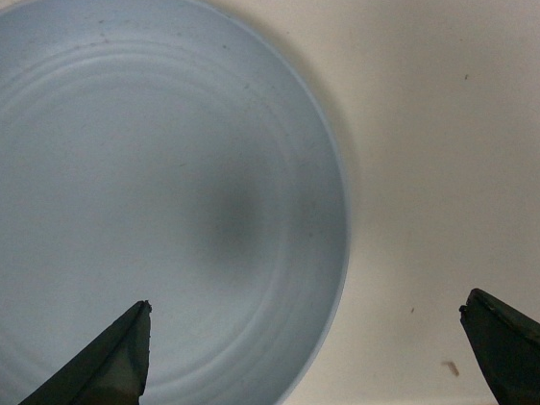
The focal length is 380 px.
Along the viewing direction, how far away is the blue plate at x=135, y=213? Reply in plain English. The blue plate at x=135, y=213 is at a depth of 0.19 meters.
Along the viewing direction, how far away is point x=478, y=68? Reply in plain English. Point x=478, y=68 is at a depth of 0.21 meters.
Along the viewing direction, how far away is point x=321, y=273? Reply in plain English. Point x=321, y=273 is at a depth of 0.18 meters.
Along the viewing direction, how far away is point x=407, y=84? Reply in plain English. Point x=407, y=84 is at a depth of 0.21 meters.
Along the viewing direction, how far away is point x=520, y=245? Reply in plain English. Point x=520, y=245 is at a depth of 0.19 meters.
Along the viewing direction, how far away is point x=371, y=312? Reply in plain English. Point x=371, y=312 is at a depth of 0.19 meters.
